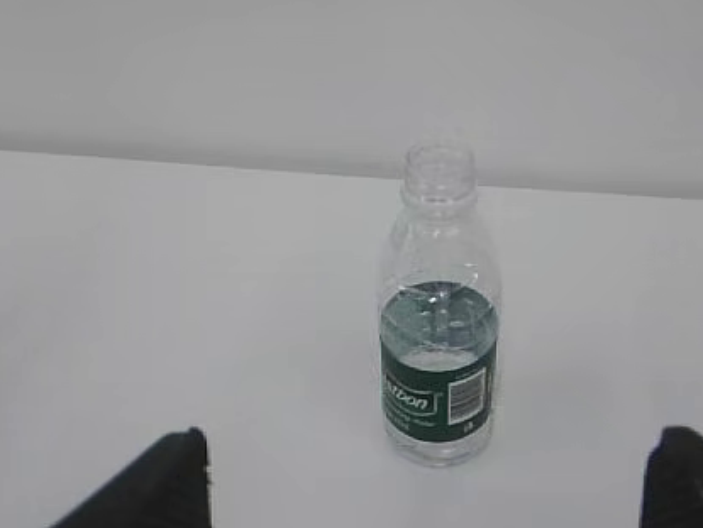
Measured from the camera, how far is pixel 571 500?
41.0 centimetres

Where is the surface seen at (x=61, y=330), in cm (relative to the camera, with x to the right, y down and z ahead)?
(-17.8, 4.2, 53.5)

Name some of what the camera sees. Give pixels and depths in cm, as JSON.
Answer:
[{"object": "bottle", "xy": [436, 310], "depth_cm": 36.6}]

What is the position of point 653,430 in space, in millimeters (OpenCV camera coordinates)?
(164, 91, 438)

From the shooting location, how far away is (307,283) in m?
0.553

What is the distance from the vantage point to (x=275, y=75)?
0.634m

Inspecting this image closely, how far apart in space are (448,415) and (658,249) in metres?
0.241

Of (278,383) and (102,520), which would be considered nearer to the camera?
(102,520)

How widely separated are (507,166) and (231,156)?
0.737 feet

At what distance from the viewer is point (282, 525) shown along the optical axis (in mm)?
413

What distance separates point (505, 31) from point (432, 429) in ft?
0.988

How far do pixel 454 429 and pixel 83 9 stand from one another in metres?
0.426

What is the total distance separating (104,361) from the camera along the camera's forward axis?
1.677ft

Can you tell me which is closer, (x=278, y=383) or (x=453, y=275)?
(x=453, y=275)

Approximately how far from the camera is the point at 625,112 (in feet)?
1.939

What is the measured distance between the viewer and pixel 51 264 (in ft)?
1.923

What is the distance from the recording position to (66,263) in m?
0.587

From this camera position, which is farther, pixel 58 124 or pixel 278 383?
pixel 58 124
